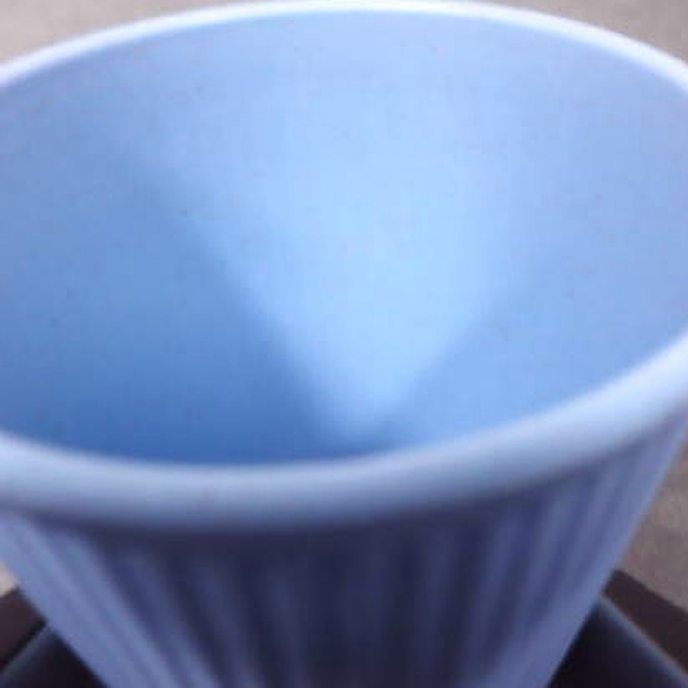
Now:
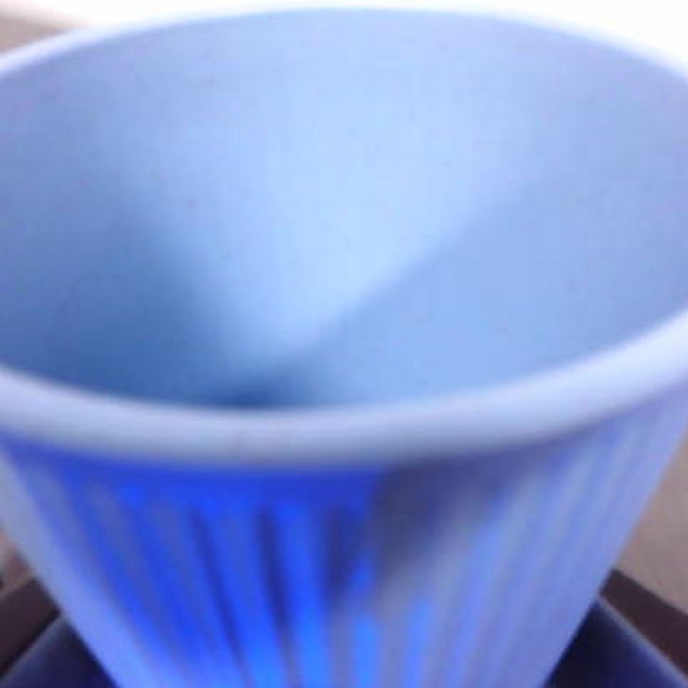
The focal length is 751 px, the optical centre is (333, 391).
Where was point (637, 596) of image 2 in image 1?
on the gripper
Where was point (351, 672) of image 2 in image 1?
moved
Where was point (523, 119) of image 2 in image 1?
out of view
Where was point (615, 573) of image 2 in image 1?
on the gripper
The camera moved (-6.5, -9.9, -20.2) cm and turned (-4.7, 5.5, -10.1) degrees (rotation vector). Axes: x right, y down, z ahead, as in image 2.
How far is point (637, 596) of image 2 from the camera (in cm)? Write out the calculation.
In image 1: it moves with the camera, so can't triangulate
Estimated depth: about 9.4 cm
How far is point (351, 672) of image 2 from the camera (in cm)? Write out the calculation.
In image 1: it moved, so can't triangulate
Estimated depth: about 6.9 cm
